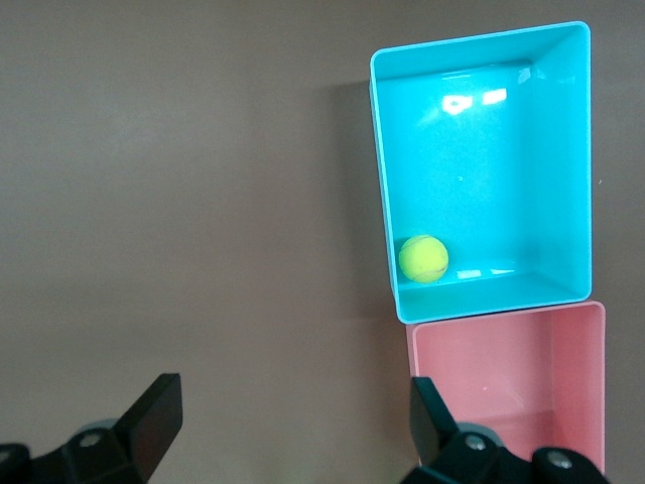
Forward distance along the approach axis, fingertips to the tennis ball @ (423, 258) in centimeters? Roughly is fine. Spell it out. thirty-five centimetres
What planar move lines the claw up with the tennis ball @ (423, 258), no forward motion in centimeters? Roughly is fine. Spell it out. fourteen centimetres to the right, zero centimetres up
